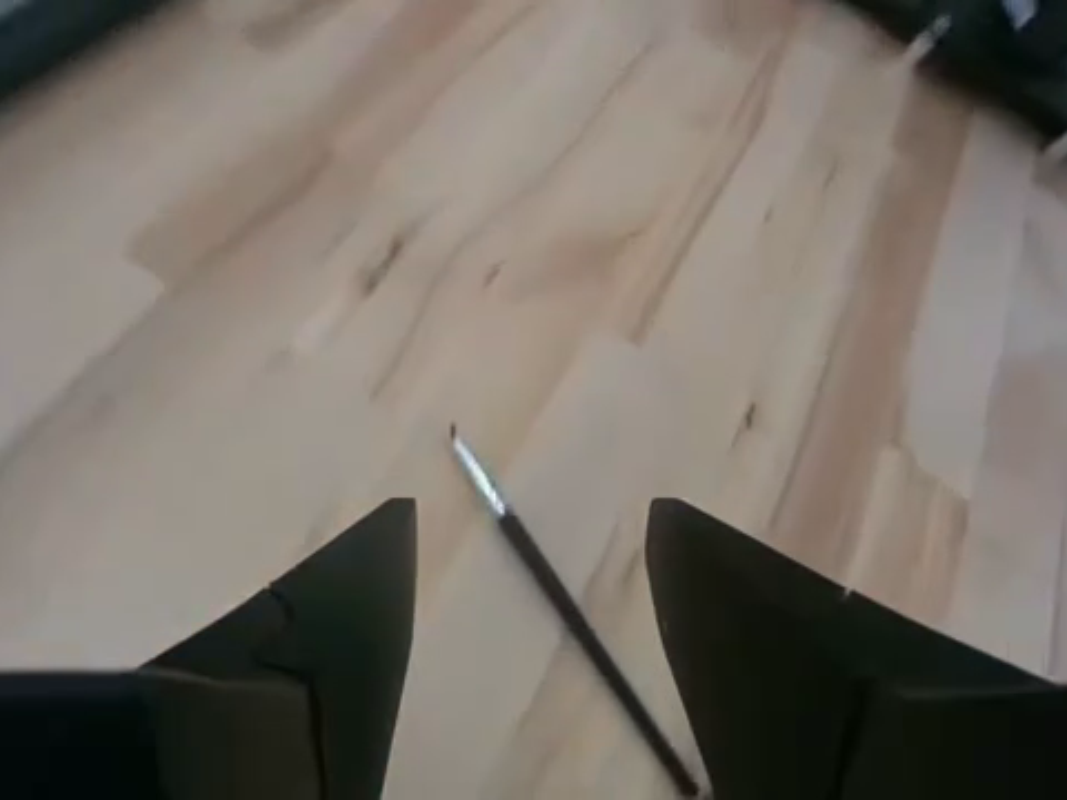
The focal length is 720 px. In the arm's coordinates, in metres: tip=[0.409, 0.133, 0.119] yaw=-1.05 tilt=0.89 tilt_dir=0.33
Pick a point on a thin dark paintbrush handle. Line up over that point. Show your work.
Thin dark paintbrush handle: pixel (512, 525)
Where the gripper would land: (419, 672)
Offset right in the picture ≈ 0.030 m
Offset up in the picture ≈ 0.048 m
Picture right, in the arm's axes = (cos(yaw), sin(yaw)) = (cos(-1.05), sin(-1.05)) = (0.498, -0.867)
Picture up, in the arm's axes = (-sin(yaw), cos(yaw)) = (0.867, 0.498)
Move = offset right × picture right + offset up × picture up = 0.030 × (0.498, -0.867) + 0.048 × (0.867, 0.498) = (0.057, -0.002) m
Goal = tip + move = (0.409, 0.133) + (0.057, -0.002) = (0.466, 0.131) m
Length of the move = √(0.057² + (-0.002)²) = 0.057 m
Already lined up (within 0.02 m)? 0.057 ≥ 0.02, so no
